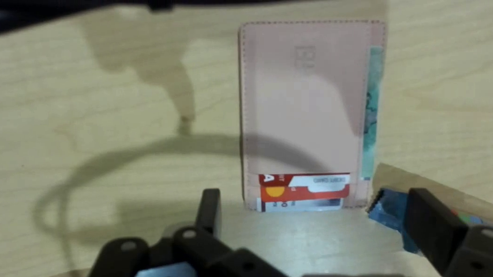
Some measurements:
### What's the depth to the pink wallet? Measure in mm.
About 185 mm

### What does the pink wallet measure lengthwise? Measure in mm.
About 108 mm

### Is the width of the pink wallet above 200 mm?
Nope

